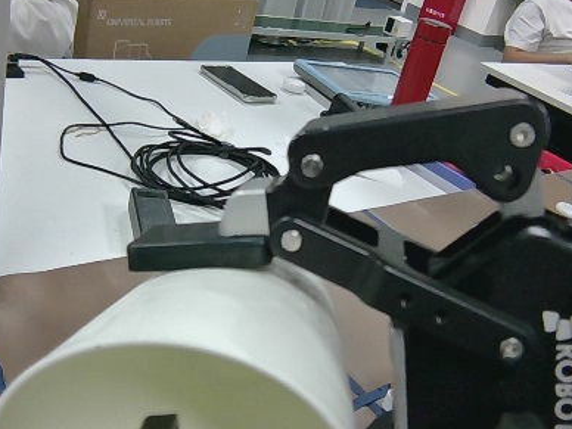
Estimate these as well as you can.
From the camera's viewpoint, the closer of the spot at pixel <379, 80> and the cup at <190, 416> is the cup at <190, 416>.
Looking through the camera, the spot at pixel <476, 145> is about 15.9 cm away.
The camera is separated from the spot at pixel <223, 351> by 12.9 cm.
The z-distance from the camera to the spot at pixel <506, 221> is 16.8 cm.
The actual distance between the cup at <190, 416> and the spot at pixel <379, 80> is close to 143.3 cm.
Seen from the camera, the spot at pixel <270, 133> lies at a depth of 118.7 cm.
